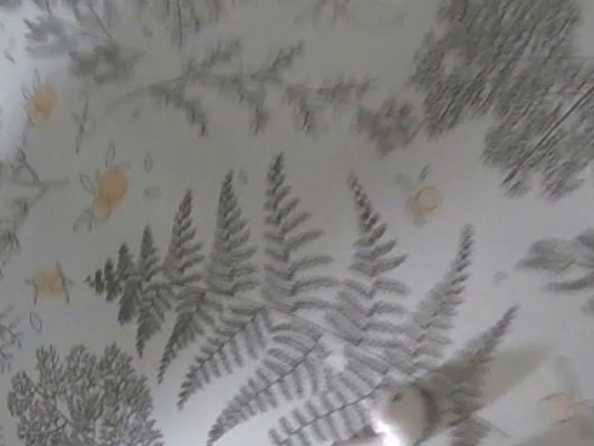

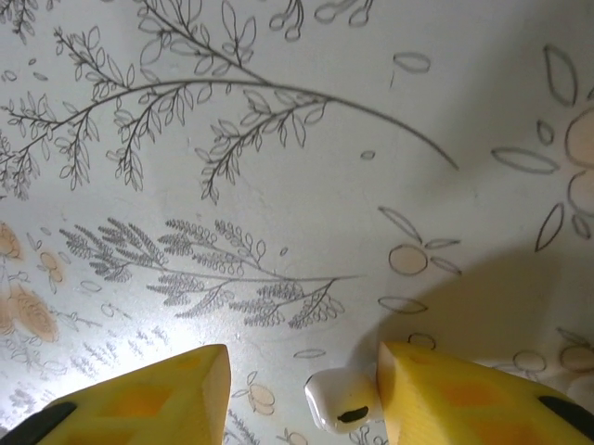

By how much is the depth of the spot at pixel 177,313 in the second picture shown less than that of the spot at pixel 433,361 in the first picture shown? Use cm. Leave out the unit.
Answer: 7.3
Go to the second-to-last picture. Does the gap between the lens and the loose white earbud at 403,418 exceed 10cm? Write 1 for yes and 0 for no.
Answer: 1
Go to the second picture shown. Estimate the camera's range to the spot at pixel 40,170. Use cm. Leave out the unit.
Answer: 12.5
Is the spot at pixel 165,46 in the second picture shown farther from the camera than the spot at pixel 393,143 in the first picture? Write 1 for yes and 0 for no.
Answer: 0
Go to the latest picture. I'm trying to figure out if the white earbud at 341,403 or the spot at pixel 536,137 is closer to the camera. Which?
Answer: spot at pixel 536,137
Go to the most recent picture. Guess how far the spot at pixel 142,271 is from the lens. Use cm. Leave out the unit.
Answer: 12.3
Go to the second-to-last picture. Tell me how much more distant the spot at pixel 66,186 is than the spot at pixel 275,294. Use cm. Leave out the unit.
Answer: 5.5
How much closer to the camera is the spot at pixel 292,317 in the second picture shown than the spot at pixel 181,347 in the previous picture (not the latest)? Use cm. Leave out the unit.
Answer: 13.5
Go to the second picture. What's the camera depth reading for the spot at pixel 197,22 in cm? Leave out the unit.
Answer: 8.2
